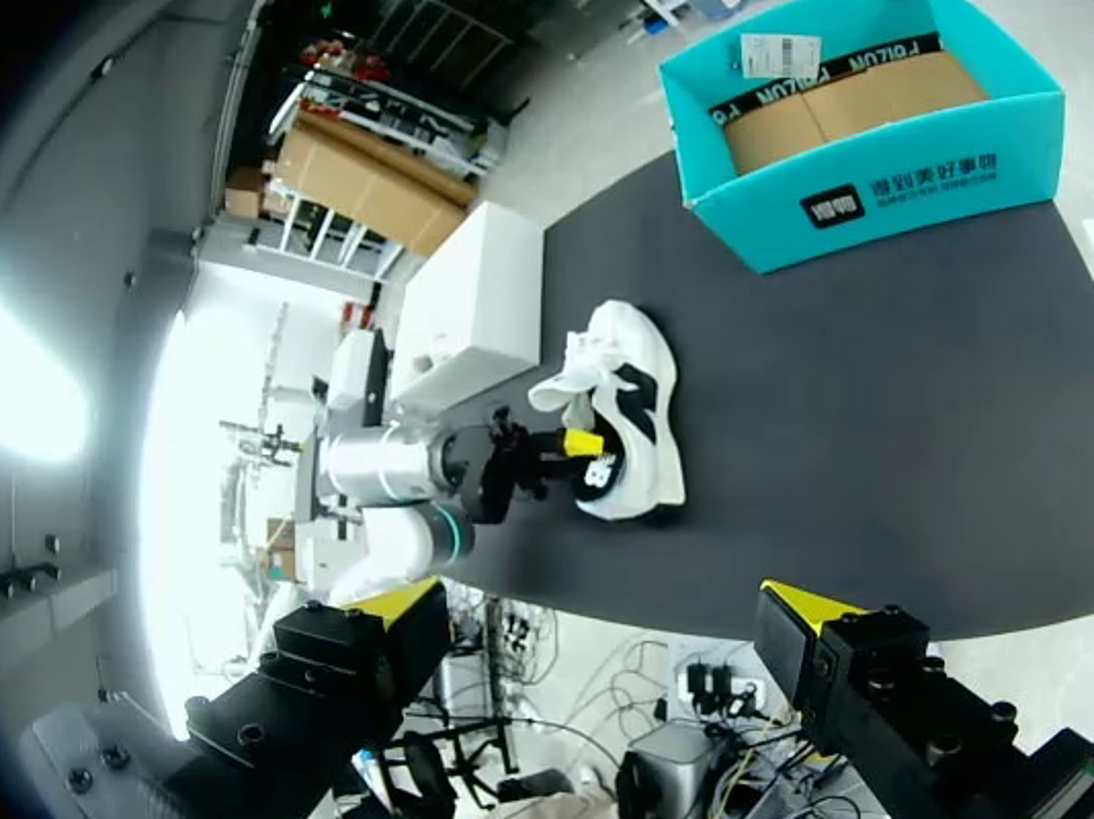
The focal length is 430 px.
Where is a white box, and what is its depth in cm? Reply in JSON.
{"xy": [453, 363], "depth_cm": 70.3}
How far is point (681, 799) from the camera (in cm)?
83.4
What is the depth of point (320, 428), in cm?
229.2
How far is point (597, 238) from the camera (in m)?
0.685
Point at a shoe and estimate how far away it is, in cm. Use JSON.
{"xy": [613, 388], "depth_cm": 46.7}
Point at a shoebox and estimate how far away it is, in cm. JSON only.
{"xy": [869, 111], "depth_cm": 35.5}
